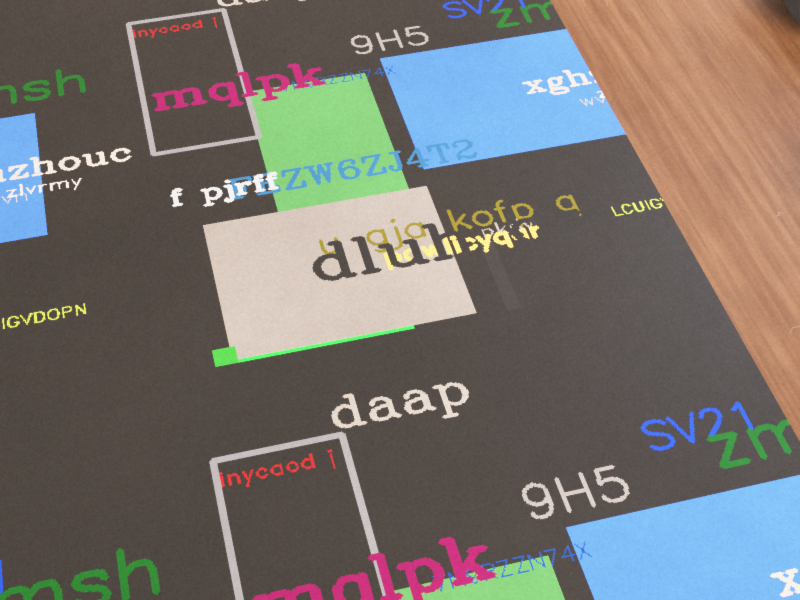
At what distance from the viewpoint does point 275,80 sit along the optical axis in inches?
12.61

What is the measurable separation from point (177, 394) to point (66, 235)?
53 mm

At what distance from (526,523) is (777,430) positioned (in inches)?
2.11

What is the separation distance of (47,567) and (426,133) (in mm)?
135

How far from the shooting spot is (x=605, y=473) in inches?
9.55

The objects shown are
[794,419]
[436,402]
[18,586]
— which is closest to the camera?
[18,586]

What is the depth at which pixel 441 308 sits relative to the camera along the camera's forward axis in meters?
0.270

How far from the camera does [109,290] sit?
0.273m

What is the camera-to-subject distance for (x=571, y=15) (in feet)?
1.296

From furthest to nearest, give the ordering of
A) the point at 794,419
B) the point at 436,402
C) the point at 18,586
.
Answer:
the point at 794,419, the point at 436,402, the point at 18,586

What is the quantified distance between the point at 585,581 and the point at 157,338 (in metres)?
0.099

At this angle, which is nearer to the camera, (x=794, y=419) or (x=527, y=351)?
(x=527, y=351)

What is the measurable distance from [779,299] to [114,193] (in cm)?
16.0

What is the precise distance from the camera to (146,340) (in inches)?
10.40

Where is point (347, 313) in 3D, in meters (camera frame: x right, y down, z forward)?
(-0.011, 0.003, 0.269)

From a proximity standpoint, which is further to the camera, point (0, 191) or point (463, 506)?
point (0, 191)

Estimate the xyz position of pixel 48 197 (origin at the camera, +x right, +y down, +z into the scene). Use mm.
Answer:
(-79, -23, 292)

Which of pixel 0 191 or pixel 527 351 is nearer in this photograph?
pixel 527 351

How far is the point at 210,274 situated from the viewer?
27.7 centimetres

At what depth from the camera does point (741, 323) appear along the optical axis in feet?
1.024

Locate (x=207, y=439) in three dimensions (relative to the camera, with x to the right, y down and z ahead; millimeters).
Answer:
(-37, 27, 248)

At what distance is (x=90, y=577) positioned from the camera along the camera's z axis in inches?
8.97

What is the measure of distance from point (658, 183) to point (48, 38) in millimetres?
162
